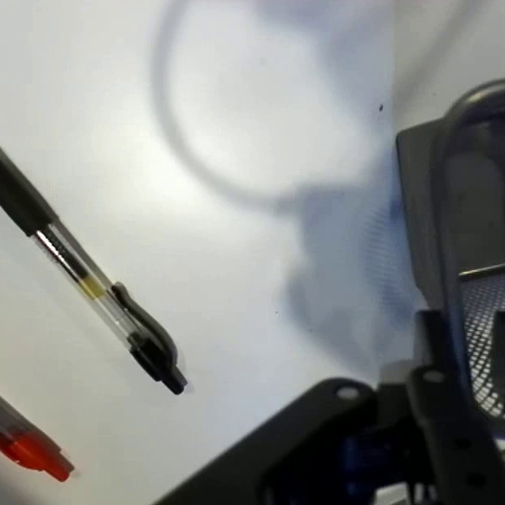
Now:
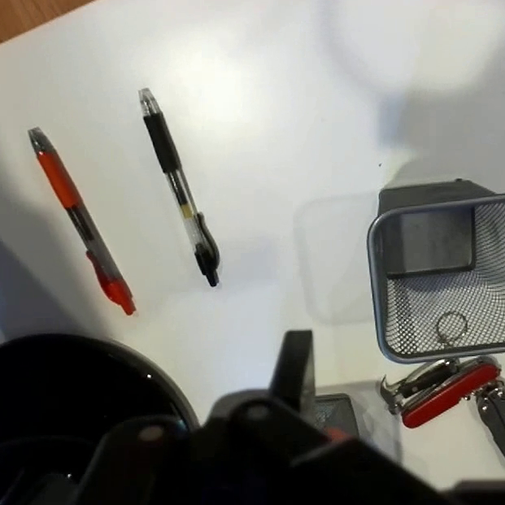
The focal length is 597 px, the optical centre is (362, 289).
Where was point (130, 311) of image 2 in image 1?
[64, 474]
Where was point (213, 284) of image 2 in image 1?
[178, 389]
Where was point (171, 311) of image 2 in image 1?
[129, 452]
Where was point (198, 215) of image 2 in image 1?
[115, 289]
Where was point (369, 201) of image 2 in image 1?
[382, 174]
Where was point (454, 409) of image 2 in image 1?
out of view
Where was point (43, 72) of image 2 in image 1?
out of view
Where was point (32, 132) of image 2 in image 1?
out of view
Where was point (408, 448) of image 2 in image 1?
out of view
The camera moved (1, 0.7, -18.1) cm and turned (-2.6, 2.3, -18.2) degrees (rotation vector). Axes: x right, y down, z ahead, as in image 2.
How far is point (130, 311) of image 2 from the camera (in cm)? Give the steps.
In image 1: (64, 474)
Lens distortion: small
Corrected for the turn = (64, 474) rotated by (2.6, -2.3, 18.2) degrees = (-3, 342)
Shift in x = -3 − 130 = -133 px
Pixels from centre = -3 − 362 = -365 px
Depth = (focal length × move right − pixels from centre × move ahead) / shift = (597 × 1 − (-365) × (-18.1)) / (-133) = (597 − 6606.5) / (-133) = -6009.5 / (-133) = 45.2 cm
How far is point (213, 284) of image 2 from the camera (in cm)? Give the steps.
In image 1: (178, 389)
Lens distortion: small
Corrected for the turn = (178, 389) rotated by (2.6, -2.3, 18.2) degrees = (135, 296)
Shift in x = 135 − 213 = -78 px
Pixels from centre = 135 − 362 = -227 px
Depth = (focal length × move right − pixels from centre × move ahead) / shift = (597 × 1 − (-227) × (-18.1)) / (-78) = (597 − 4108.7) / (-78) = -3511.7 / (-78) = 45.0 cm
